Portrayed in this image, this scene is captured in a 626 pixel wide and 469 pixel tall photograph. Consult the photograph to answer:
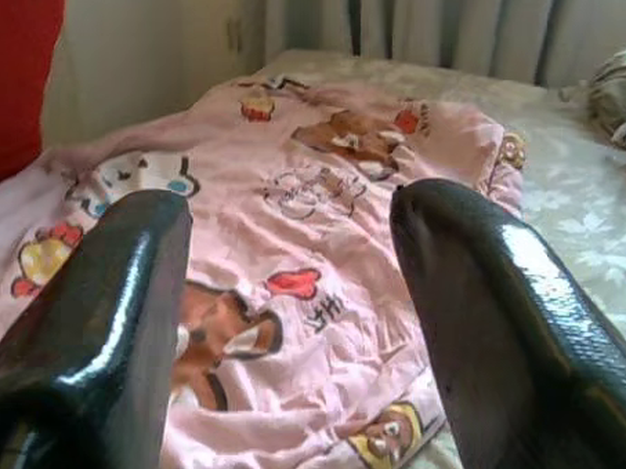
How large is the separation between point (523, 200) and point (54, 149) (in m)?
0.729

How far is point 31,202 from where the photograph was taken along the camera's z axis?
73.6 cm

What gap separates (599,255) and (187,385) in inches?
21.96

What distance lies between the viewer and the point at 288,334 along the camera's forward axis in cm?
54.9

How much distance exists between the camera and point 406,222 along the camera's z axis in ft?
0.325

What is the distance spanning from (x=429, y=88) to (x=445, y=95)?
0.143 feet

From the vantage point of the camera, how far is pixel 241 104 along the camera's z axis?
39.60 inches

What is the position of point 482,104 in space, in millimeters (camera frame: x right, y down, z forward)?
(343, -265, 1148)

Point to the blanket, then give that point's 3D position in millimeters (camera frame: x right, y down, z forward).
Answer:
(296,250), at (-22, 20, 677)

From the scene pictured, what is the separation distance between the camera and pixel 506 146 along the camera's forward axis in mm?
859

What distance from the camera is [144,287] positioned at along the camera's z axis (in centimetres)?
6.6

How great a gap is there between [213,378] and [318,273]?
19.2 centimetres

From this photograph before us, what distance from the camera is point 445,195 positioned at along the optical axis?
3.50 inches

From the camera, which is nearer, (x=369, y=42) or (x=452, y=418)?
(x=452, y=418)

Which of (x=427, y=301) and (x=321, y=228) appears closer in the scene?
(x=427, y=301)

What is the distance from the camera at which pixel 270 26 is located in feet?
4.555

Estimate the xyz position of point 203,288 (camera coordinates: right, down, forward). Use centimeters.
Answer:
(-12.0, 6.0, 59.9)

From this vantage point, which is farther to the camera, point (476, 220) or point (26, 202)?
point (26, 202)
